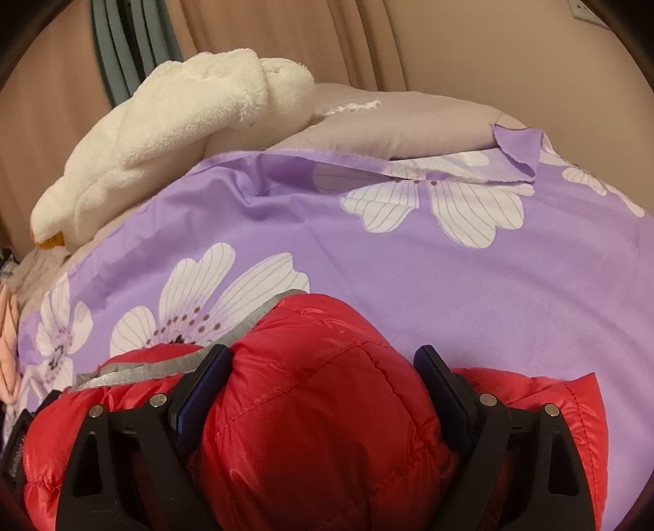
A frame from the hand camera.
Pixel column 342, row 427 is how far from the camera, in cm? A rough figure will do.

Its depth is about 6 centimetres.

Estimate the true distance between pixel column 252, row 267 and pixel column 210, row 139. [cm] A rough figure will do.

roughly 17 centimetres

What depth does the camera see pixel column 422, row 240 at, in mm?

Close to 171 millimetres.

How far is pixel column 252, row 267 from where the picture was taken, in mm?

I'd estimate 198 millimetres.

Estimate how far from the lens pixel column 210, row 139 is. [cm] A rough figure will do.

23 centimetres.

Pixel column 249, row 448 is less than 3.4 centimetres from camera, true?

no

